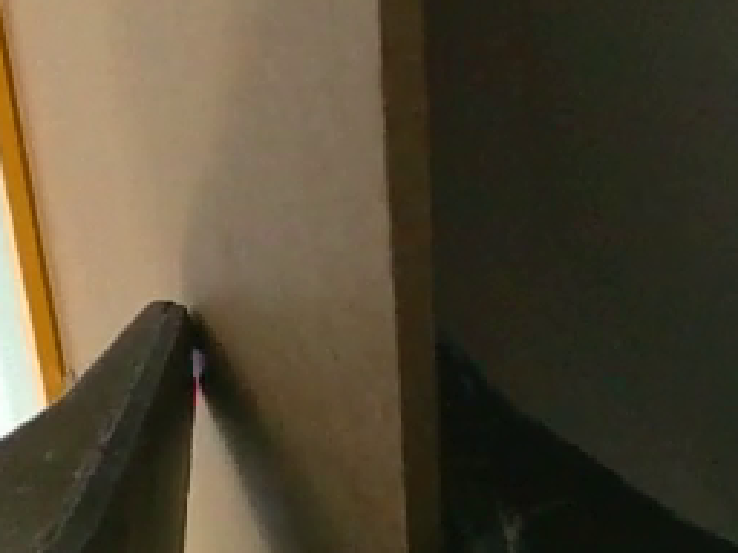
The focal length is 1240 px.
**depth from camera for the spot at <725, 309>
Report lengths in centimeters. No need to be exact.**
14 cm from the camera.

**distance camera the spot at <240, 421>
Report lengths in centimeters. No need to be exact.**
Roughly 15 cm from the viewpoint.

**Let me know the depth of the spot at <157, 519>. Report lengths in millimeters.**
104 mm or so.

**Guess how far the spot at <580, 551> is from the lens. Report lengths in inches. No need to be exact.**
It's 3 in away.

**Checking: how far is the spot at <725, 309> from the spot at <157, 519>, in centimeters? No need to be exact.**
roughly 7 cm

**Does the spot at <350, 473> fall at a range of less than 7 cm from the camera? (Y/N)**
N

